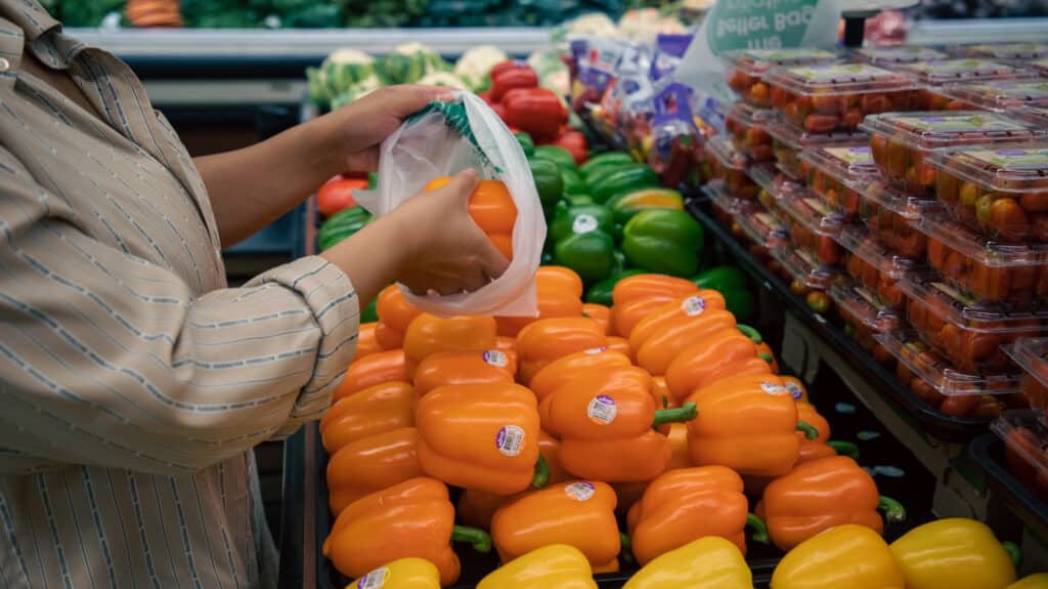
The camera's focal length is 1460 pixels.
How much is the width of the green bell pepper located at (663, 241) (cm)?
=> 9.1 cm
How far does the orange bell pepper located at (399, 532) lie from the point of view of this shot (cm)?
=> 117.1 cm
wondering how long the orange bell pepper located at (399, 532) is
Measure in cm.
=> 13.1 cm
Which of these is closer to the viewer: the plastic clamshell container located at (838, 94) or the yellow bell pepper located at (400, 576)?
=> the yellow bell pepper
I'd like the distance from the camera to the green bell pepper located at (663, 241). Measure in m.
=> 1.686 m
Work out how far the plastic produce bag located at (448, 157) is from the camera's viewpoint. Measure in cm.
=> 136.8 cm
